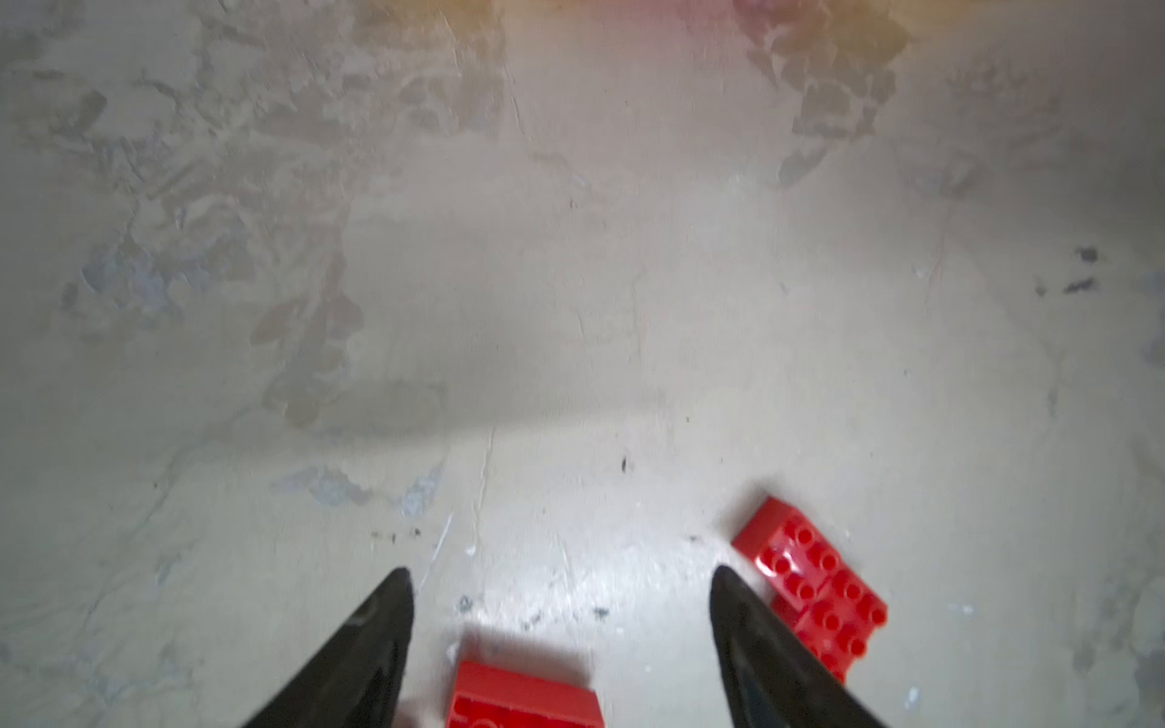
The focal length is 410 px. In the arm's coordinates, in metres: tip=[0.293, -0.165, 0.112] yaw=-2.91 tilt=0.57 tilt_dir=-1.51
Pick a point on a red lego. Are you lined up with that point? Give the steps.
Red lego: pixel (499, 699)
Where the gripper would land: (532, 487)
Gap right in the image ≈ -0.013 m
Gap up in the image ≈ -0.074 m
Image right, in the arm's axes = (cos(yaw), sin(yaw)) = (cos(-2.91), sin(-2.91)) = (-0.973, -0.230)
Image up, in the arm's axes = (-sin(yaw), cos(yaw)) = (0.230, -0.973)
Move = gap right × image right + gap up × image up = -0.013 × (-0.973, -0.230) + (-0.074) × (0.230, -0.973) = (-0.004, 0.075) m
Target = tip + move = (0.293, -0.165) + (-0.004, 0.075) = (0.289, -0.090) m
Length of the move = √((-0.004)² + 0.075²) = 0.075 m
Lined up (within 0.02 m)? 0.075 ≥ 0.02, so no
